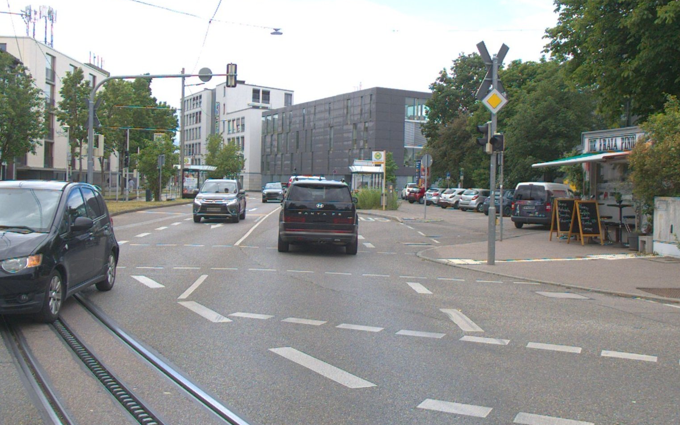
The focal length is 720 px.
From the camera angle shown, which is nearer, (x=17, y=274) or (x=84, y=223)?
(x=17, y=274)

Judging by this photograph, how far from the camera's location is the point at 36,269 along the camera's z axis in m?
7.87

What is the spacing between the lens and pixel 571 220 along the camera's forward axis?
70.6ft

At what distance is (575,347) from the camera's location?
24.4ft

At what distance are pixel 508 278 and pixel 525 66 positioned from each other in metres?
39.7

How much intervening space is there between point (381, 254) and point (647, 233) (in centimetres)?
701

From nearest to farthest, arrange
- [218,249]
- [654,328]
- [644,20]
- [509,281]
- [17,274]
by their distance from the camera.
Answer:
1. [17,274]
2. [654,328]
3. [509,281]
4. [218,249]
5. [644,20]

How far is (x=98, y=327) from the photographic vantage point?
7.75 metres

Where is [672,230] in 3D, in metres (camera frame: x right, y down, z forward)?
(7.98, 0.41, 17.49)

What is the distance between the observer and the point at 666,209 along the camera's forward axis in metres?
17.7

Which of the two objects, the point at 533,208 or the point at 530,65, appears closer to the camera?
the point at 533,208

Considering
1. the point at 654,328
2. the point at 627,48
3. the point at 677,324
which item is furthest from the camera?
the point at 627,48

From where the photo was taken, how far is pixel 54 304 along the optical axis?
8163 millimetres

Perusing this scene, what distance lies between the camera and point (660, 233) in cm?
1788

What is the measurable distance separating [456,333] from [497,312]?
161cm

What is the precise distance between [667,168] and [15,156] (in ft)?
155

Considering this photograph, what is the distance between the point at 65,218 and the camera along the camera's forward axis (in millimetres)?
9655

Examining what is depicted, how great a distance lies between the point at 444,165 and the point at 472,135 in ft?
29.7

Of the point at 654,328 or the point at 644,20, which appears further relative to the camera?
the point at 644,20

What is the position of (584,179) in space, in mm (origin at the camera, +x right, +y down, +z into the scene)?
(7925, -1026, 23466)

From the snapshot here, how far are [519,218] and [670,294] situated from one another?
54.1ft

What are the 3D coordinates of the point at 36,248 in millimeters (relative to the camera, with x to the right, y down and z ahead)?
(-3383, 388, 8013)

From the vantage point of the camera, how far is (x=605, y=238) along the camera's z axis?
2051cm
